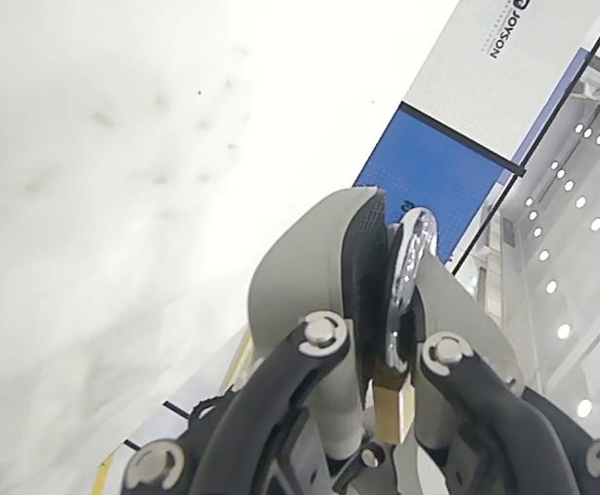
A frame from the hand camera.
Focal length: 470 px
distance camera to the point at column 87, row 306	195 mm
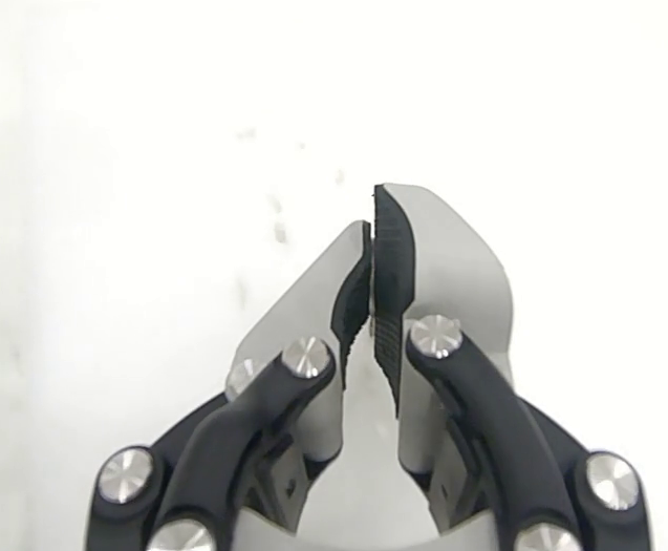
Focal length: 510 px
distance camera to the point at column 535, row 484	69 mm
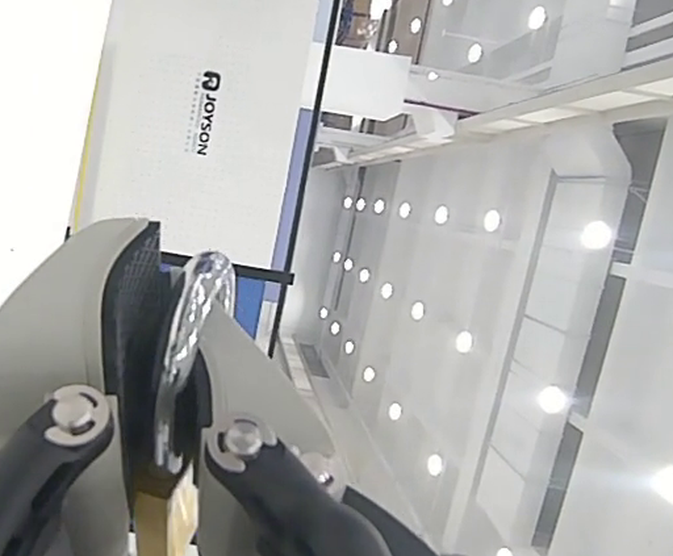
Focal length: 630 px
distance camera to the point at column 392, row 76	7453 mm
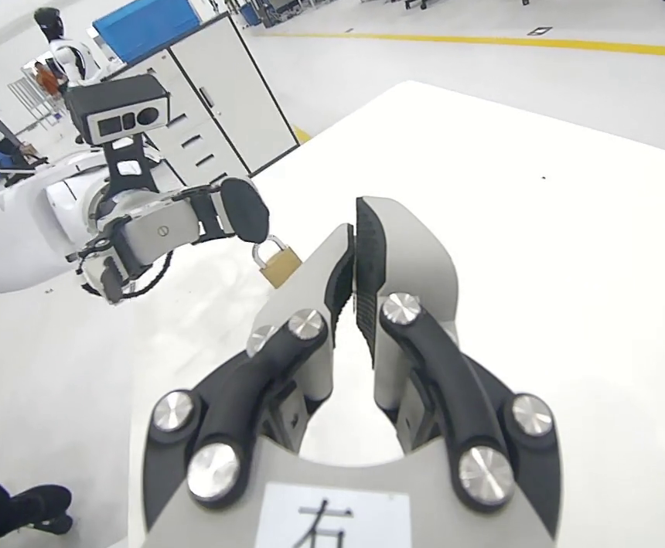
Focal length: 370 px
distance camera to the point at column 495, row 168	405 mm
